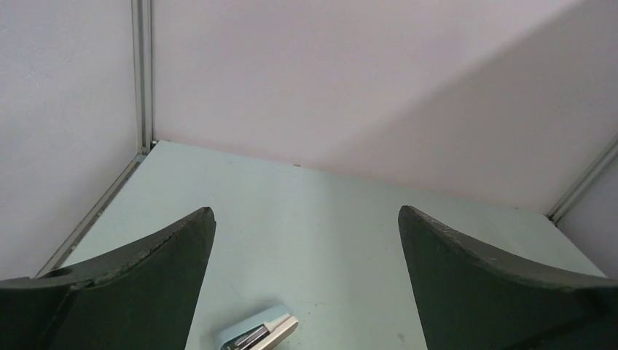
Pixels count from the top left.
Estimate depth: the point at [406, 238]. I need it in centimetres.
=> It's 13.7cm away.
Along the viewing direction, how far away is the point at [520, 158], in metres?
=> Roughly 0.849m from the viewpoint.
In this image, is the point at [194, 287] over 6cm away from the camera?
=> yes
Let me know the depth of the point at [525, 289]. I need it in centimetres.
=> Roughly 6.2cm.
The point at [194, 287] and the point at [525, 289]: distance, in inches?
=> I get 4.3in.
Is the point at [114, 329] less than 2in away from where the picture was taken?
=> no
